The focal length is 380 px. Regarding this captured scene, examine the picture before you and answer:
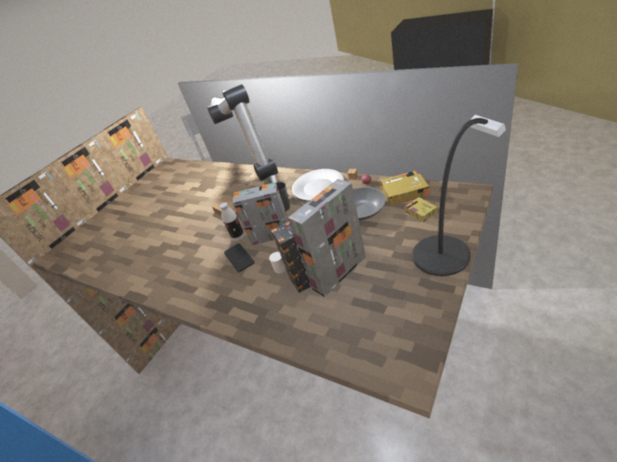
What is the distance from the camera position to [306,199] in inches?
60.82

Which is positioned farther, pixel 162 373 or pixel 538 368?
pixel 162 373

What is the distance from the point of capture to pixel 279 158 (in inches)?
88.25

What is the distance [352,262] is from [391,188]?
0.382 m

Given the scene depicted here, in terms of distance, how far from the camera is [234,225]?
4.692ft

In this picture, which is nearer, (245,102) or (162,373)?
(245,102)

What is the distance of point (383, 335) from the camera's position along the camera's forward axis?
3.358 feet

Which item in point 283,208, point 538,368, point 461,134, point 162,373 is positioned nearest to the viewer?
point 461,134

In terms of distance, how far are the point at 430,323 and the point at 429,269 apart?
0.582 feet

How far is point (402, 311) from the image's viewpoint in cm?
106.6

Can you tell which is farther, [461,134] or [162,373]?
[162,373]

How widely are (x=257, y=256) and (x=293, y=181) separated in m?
0.467

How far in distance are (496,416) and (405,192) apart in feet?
3.577

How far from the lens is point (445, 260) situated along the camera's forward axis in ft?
3.751

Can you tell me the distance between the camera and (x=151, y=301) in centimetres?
133.1

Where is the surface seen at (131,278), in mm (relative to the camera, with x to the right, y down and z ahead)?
(-669, 179, 1453)

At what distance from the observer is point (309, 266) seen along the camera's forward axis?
43.60 inches

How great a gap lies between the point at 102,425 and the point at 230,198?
4.865 feet

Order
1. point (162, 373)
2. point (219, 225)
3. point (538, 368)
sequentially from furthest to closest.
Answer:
point (162, 373) → point (538, 368) → point (219, 225)

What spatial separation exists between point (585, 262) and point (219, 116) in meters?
2.101

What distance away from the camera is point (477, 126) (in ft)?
3.287

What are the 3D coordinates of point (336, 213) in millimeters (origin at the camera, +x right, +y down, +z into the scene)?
(78, -48, 1067)

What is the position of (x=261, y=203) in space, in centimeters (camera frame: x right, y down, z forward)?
(-16.0, -9.4, 131.9)
